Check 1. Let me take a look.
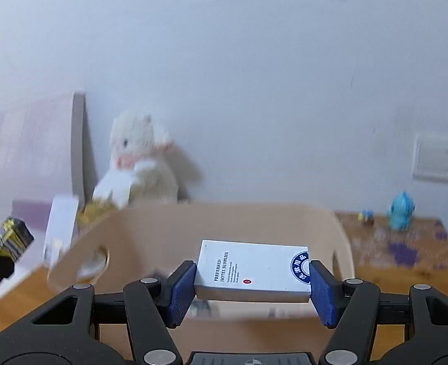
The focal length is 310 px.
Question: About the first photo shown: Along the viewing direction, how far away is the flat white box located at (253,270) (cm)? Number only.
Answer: 13.3

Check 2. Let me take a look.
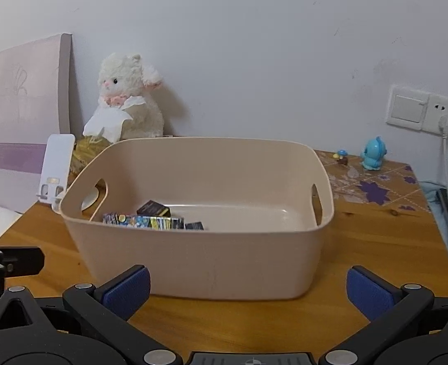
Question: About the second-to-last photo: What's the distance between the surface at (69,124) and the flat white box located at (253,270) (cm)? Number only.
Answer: 72.6

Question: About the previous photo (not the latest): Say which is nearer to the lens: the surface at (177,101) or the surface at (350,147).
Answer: surface at (350,147)

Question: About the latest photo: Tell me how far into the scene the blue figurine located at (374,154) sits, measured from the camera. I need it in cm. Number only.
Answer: 56.5

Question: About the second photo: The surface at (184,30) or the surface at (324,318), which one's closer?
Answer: surface at (324,318)

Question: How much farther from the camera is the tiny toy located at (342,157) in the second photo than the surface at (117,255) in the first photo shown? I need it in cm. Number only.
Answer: 20.5

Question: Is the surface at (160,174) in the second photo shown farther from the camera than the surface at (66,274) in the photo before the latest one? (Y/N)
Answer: Y

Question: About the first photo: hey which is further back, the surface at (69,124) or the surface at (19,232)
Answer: surface at (69,124)

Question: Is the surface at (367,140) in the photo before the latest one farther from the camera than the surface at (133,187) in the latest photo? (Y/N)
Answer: Y

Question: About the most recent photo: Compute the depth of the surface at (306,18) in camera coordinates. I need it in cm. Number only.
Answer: 53.0

